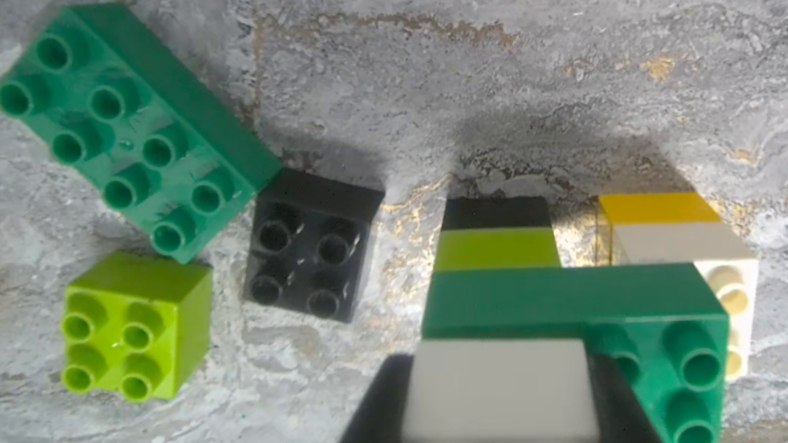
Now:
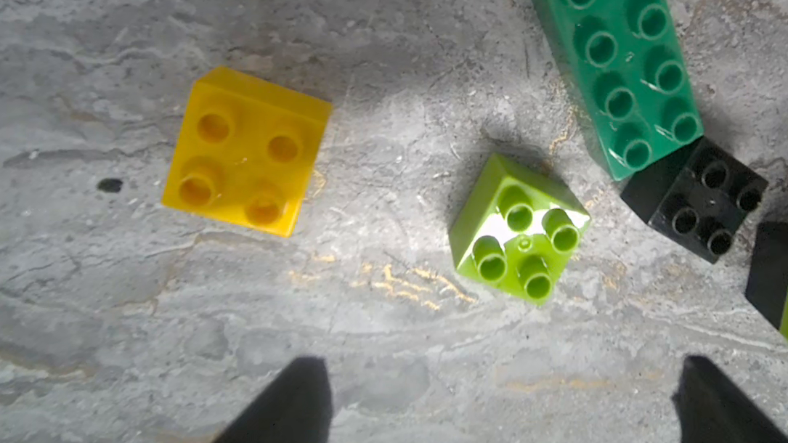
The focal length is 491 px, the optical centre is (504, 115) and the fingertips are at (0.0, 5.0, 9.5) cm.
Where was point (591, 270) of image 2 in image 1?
[279, 340]
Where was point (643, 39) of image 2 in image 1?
[111, 121]
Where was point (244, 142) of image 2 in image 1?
out of view
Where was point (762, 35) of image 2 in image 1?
[350, 49]
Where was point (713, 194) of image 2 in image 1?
[289, 255]
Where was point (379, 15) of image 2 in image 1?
out of view
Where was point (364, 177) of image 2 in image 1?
[13, 301]
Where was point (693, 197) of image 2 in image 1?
[258, 266]
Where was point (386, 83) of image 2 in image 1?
out of view
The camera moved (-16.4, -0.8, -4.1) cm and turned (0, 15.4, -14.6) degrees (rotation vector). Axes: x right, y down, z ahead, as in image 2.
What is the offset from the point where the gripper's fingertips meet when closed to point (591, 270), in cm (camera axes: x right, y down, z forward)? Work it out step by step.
Match in image 1: (279, 340)
Lens distortion: small
Without the rotation = (279, 340) rotated by (0, -15.4, 14.6) degrees = (27, 290)
Parallax in x = 27 − 591 = -564 px
Pixels from centre = 27 − 504 = -477 px
Depth = (focal length × move right − pixels from centre × move ahead) ÷ parallax = (491 × (-16.4) − (-477) × (-4.1)) ÷ (-564) = (-8052.4 − 1955.7) ÷ (-564) = -10008.1 ÷ (-564) = 17.7 cm
Right of the camera ≈ 3.1 cm
Down from the camera ≈ 5.3 cm
From the fingertips = (right, down, depth) − fingertips = (3.1, 5.3, 17.7) − (0.0, 5.0, 9.5) = (3.1, 0.3, 8.2) cm
Between the fingers? no
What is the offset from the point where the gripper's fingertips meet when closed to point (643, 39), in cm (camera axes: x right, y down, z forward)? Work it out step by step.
Match in image 1: (111, 121)
Lens distortion: small
Without the rotation = (111, 121) rotated by (0, -15.4, 14.6) degrees = (-155, -29)
Parallax in x = -155 − 643 = -798 px
Pixels from centre = -155 − 504 = -659 px
Depth = (focal length × move right − pixels from centre × move ahead) ÷ parallax = (491 × (-16.4) − (-659) × (-4.1)) ÷ (-798) = (-8052.4 − 2701.9) ÷ (-798) = -10754.3 ÷ (-798) = 13.5 cm
Right of the camera ≈ 3.8 cm
Down from the camera ≈ -1.9 cm
From the fingertips = (right, down, depth) − fingertips = (3.8, -1.9, 13.5) − (0.0, 5.0, 9.5) = (3.8, -6.9, 4.0) cm
Between the fingers? no
